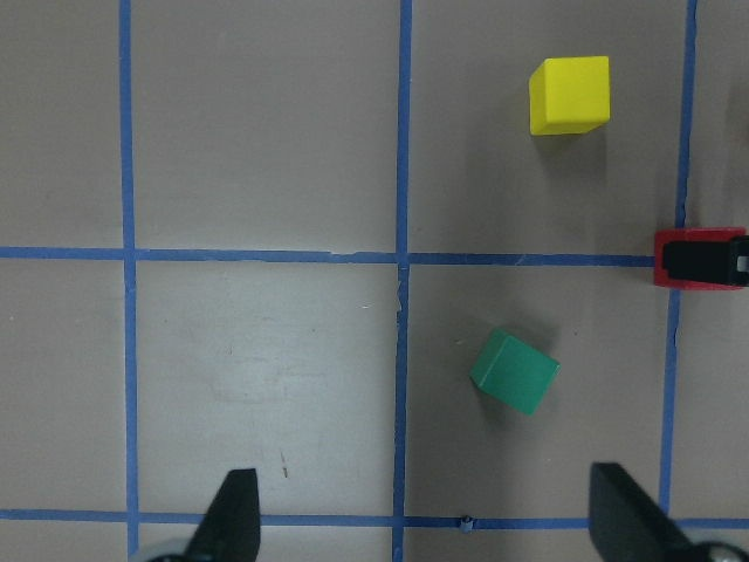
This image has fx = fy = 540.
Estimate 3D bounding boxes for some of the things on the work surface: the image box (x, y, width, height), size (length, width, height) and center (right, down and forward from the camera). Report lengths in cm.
yellow cube: [529, 56, 81, 80], [5.4, 5.2, 4.9], [15.3, -14.6, 44.0] cm
green cube: [470, 329, 91, 85], [5.4, 4.8, 5.2], [11.2, 7.2, 45.3] cm

